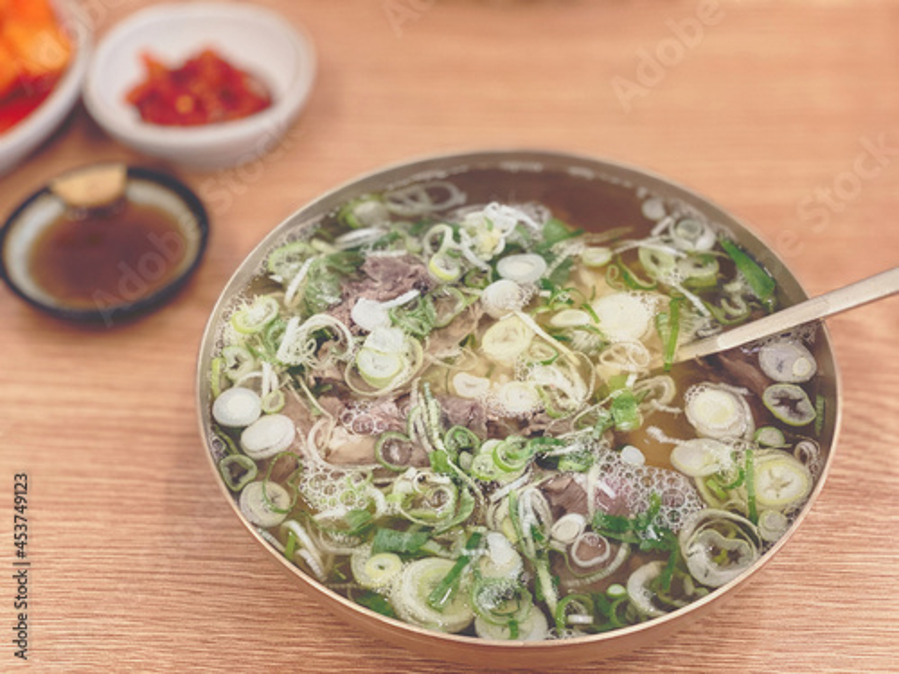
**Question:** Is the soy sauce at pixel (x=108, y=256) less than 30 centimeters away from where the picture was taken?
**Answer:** no

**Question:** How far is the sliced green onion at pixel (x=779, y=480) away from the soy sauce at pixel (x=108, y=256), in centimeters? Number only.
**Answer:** 26.4

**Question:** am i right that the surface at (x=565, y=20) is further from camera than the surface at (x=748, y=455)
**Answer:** yes

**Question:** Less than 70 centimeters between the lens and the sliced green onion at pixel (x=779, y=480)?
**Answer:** yes

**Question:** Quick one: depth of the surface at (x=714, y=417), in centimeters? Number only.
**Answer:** 39.0

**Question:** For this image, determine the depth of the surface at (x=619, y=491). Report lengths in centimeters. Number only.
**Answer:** 37.5

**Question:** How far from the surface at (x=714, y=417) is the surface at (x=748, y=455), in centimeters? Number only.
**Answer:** 1.6

